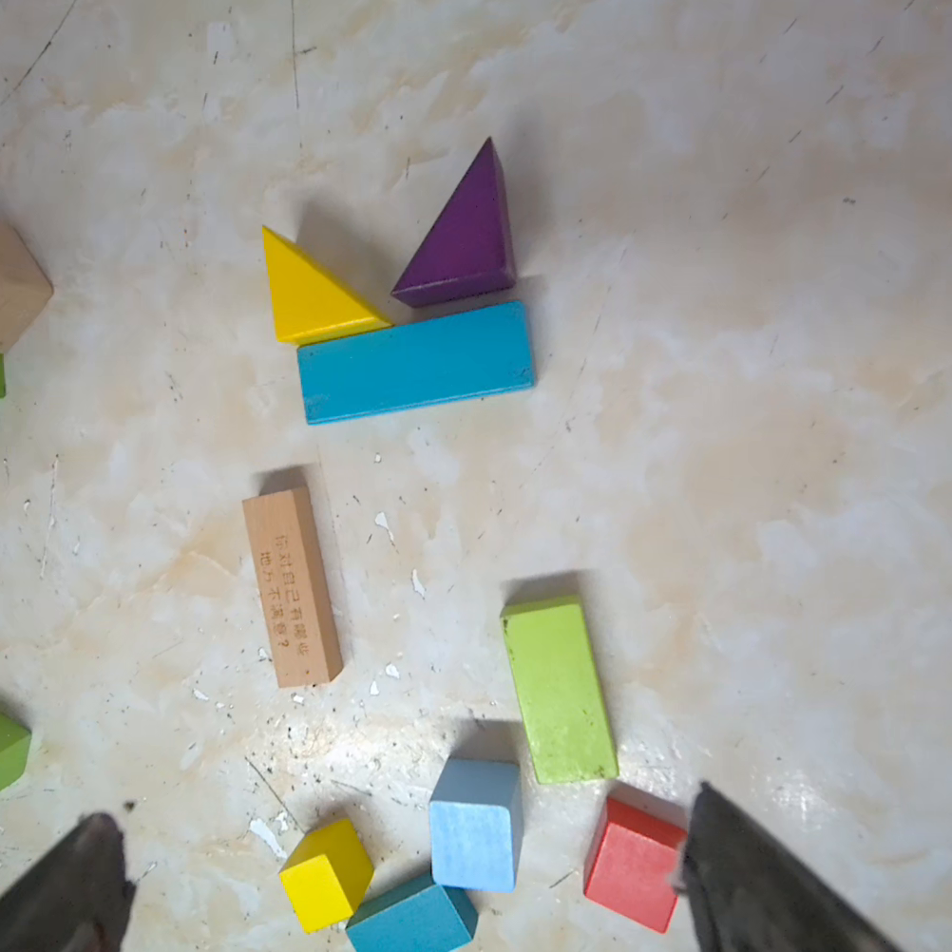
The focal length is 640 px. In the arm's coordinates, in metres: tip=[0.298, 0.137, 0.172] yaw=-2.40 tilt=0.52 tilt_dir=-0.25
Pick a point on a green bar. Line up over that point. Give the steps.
Green bar: pixel (546, 628)
Spot straight below the gripper: (533, 617)
Error right in the picture ≈ 0.004 m
Error up in the picture ≈ -0.004 m
Picture right, in the arm's axes = (cos(yaw), sin(yaw)) = (cos(-2.40), sin(-2.40)) = (-0.737, -0.675)
Picture up, in the arm's axes = (-sin(yaw), cos(yaw)) = (0.675, -0.737)
Move = error right * picture right + error up * picture up = 0.004 * (-0.737, -0.675) + (-0.004) * (0.675, -0.737) = (-0.006, 0.000) m
Target = tip + move = (0.298, 0.137) + (-0.006, 0.000) = (0.292, 0.137) m
Length of the move = sqrt((-0.006)^2 + 0.000^2) = 0.006 m
Lined up before the move (within 0.02 m)? 0.006 < 0.02, so yes
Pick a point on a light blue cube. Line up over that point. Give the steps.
Light blue cube: pixel (476, 802)
Spot straight below the gripper: (533, 617)
Error right in the picture ≈ -0.019 m
Error up in the picture ≈ -0.062 m
Picture right, in the arm's axes = (cos(yaw), sin(yaw)) = (cos(-2.40), sin(-2.40)) = (-0.737, -0.675)
Picture up, in the arm's axes = (-sin(yaw), cos(yaw)) = (0.675, -0.737)
Move = error right * picture right + error up * picture up = -0.019 * (-0.737, -0.675) + (-0.062) * (0.675, -0.737) = (-0.028, 0.059) m
Target = tip + move = (0.298, 0.137) + (-0.028, 0.059) = (0.270, 0.196) m
Length of the move = sqrt((-0.028)^2 + 0.059^2) = 0.065 m
Lined up before the move (within 0.02 m)? 0.065 >= 0.02, so no
